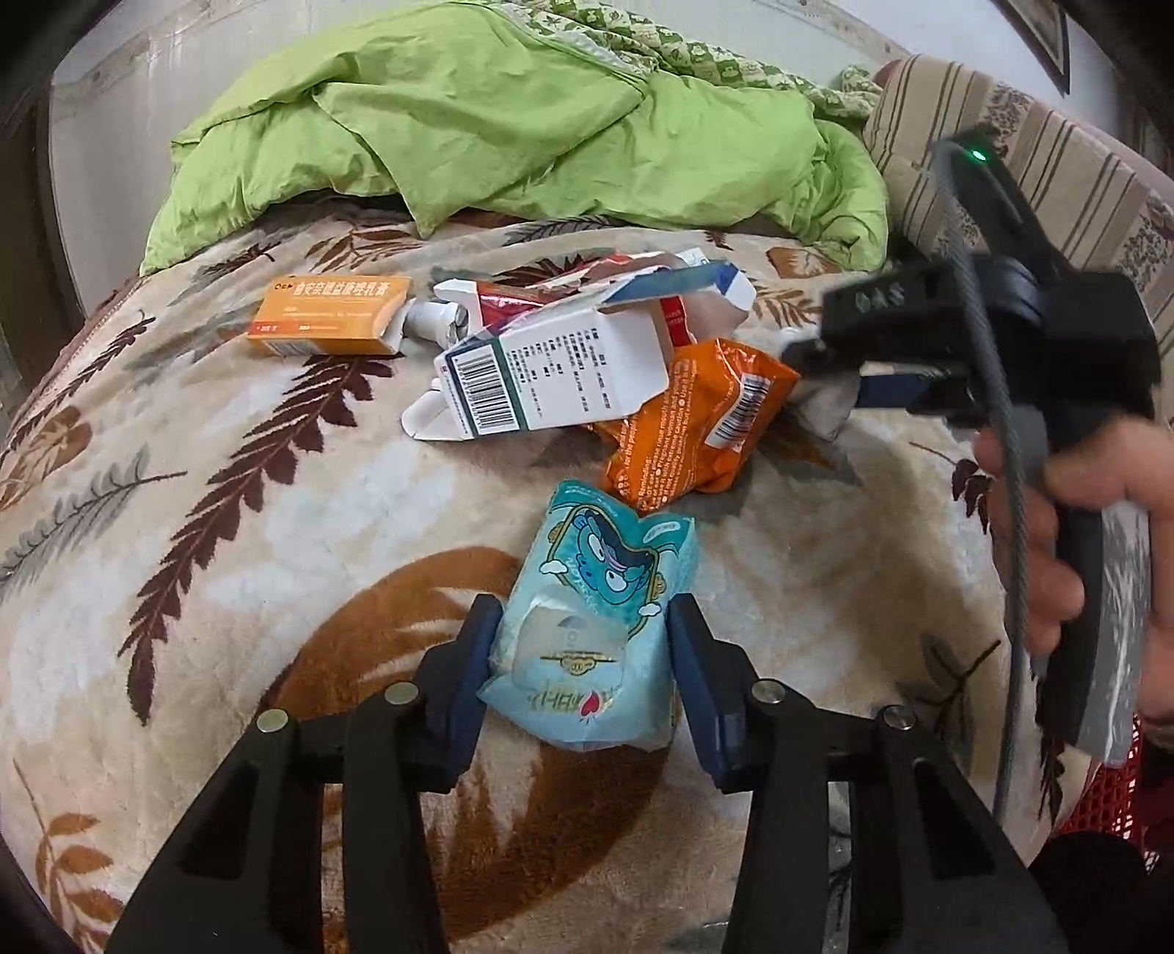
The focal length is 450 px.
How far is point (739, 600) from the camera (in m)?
0.15
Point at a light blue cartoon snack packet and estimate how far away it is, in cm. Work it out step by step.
Pixel: (595, 588)
Edges: (509, 596), (667, 644)
Size in the image = sqrt((667 - 509)^2 + (644 - 596)^2) = 165 px
True size ≈ 4.1 cm
Distance from the camera = focal length * true size / size in the image = 450 * 4.1 / 165 = 11.2 cm
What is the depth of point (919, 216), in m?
0.45
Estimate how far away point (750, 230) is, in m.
0.52
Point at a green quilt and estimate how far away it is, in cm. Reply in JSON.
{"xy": [514, 125], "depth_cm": 34.8}
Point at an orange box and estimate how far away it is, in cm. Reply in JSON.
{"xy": [331, 316], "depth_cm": 20.0}
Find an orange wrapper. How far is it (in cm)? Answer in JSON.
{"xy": [698, 434], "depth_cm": 15.7}
